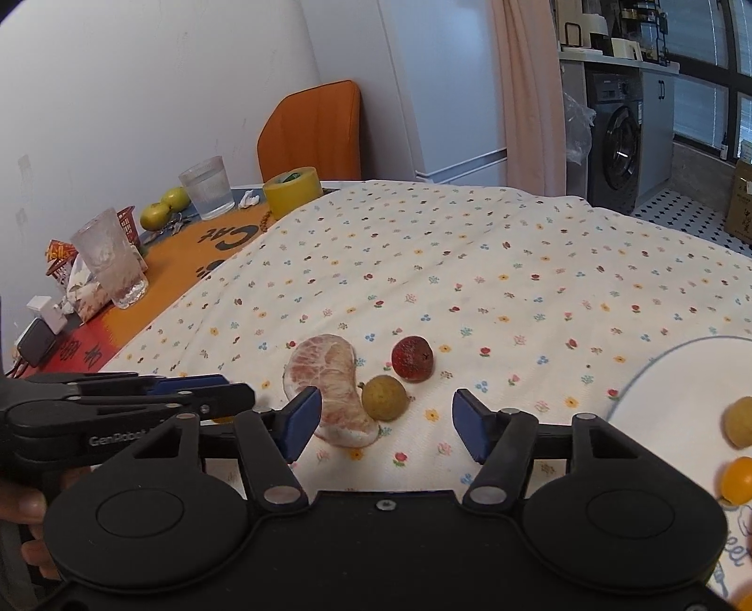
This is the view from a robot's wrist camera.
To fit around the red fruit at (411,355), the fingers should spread 25 millimeters.
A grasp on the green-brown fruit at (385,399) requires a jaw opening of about 24 millimeters.
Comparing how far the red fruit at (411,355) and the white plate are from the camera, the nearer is the white plate.
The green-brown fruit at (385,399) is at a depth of 181 millimeters.
